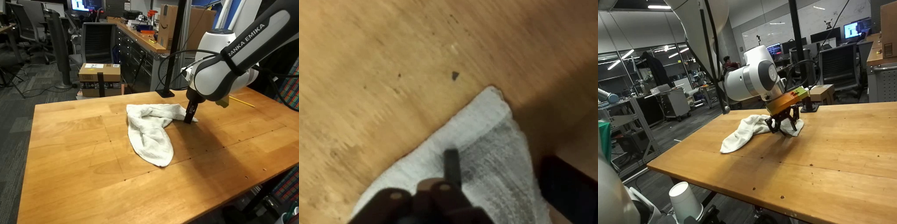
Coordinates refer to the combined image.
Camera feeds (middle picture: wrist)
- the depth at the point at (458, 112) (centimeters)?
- 16.0 centimeters
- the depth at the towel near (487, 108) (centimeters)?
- 15.5 centimeters
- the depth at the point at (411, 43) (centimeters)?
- 15.4 centimeters
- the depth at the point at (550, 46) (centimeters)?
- 14.3 centimeters
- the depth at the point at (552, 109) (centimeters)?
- 15.2 centimeters
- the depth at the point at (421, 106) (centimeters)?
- 16.4 centimeters
